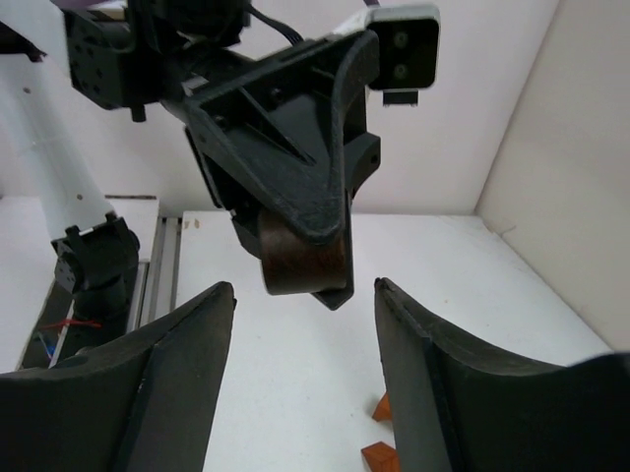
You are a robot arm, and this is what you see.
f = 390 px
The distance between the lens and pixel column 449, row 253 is 80.1cm.
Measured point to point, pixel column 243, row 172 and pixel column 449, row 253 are 72.0cm apart.
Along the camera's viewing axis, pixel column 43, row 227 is 66.5cm out.
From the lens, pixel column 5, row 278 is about 56.0cm away.
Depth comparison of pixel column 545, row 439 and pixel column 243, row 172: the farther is pixel column 243, row 172.
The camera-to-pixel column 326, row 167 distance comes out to 14.8cm.
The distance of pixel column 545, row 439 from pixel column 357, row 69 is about 18.1cm.
